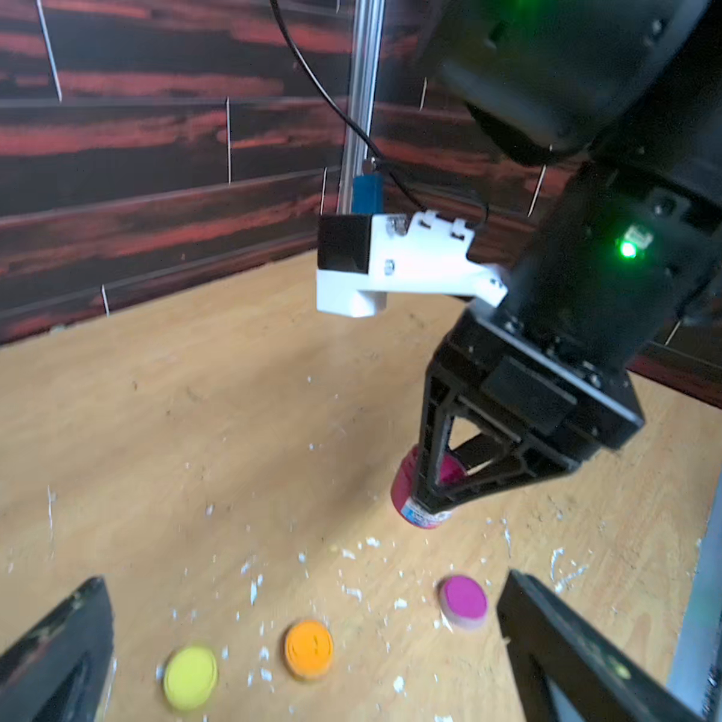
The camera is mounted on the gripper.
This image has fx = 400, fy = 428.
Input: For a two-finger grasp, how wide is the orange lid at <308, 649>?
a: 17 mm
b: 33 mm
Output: b
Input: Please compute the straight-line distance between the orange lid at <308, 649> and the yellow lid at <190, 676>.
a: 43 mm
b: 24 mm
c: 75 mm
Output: c
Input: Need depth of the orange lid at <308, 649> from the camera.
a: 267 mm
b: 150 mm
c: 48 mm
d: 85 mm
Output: a
